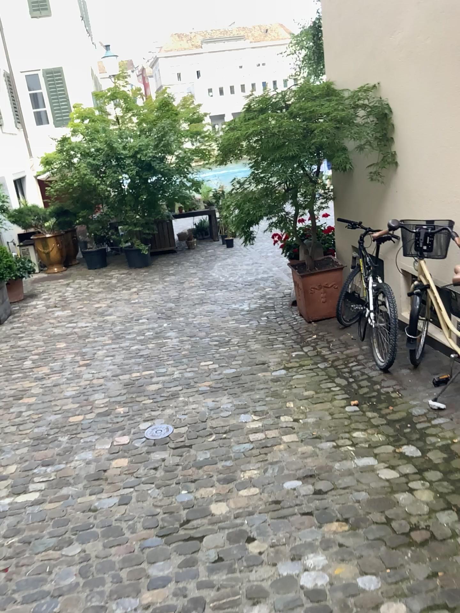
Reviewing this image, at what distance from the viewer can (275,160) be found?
449cm

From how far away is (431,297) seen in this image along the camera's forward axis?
11.3 feet

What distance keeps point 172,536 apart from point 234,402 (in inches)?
56.5

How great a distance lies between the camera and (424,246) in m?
3.46

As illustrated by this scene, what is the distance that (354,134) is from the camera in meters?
4.24

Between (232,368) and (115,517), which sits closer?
(115,517)

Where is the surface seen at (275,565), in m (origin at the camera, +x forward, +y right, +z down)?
(2.13, 0.19, 1.11)

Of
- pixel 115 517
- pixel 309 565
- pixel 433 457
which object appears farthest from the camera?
pixel 433 457

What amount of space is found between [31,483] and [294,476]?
151 centimetres

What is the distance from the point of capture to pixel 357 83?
4.80 m

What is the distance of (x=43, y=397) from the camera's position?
415cm

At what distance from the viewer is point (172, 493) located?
8.87 ft

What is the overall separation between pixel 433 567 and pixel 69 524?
66.5 inches

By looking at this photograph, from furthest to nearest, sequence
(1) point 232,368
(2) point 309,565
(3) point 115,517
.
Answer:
(1) point 232,368, (3) point 115,517, (2) point 309,565

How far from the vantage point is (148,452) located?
314 centimetres

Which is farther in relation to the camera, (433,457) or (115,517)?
(433,457)

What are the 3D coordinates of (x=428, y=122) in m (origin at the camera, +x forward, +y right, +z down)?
(3.57, 1.40, -1.24)

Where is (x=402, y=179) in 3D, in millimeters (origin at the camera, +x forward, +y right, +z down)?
(4125, 1400, -970)

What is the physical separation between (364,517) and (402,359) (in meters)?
1.91

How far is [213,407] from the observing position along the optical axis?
369 cm

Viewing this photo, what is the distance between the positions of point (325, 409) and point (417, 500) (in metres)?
1.07

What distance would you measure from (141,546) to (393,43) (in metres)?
3.83
